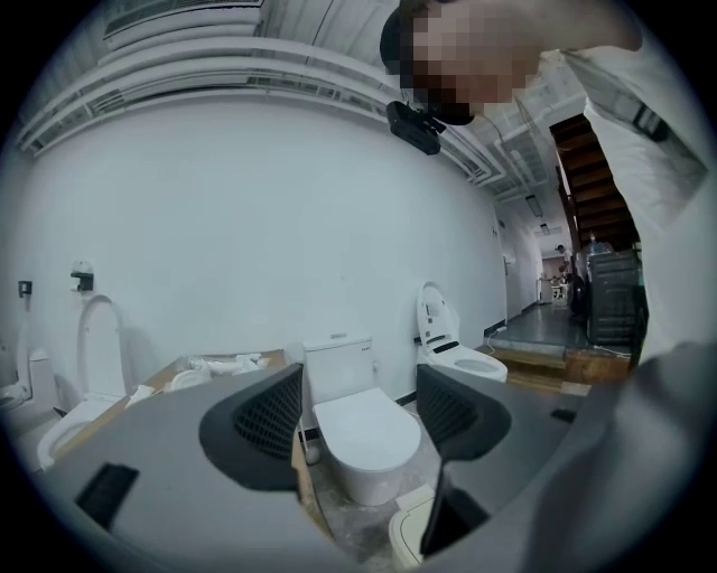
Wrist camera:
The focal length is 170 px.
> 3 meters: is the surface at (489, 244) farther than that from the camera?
No.
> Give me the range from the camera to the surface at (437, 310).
Approx. 1.29 meters.
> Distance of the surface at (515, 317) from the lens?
Approx. 2.50 meters.
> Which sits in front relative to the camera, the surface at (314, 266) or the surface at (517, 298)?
The surface at (314, 266).
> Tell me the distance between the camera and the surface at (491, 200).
Approx. 2.40 meters.
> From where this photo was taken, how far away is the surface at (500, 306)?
Approx. 2.16 meters.
